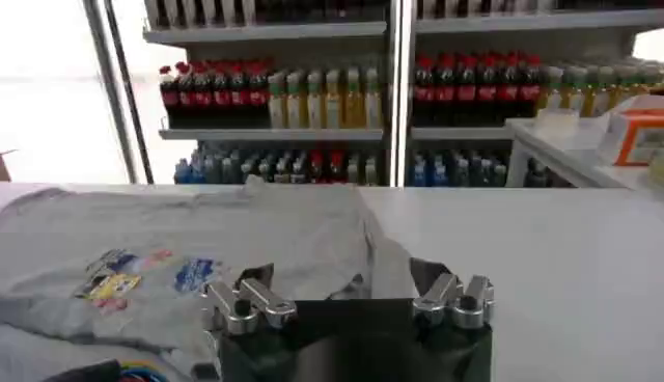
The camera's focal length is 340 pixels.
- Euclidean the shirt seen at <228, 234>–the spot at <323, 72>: 1.04 meters.
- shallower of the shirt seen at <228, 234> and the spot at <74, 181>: The shirt seen at <228, 234>.
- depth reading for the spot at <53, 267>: 0.37 meters.
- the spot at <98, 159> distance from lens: 2.20 meters.
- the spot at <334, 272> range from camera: 0.35 meters.
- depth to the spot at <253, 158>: 1.47 meters.
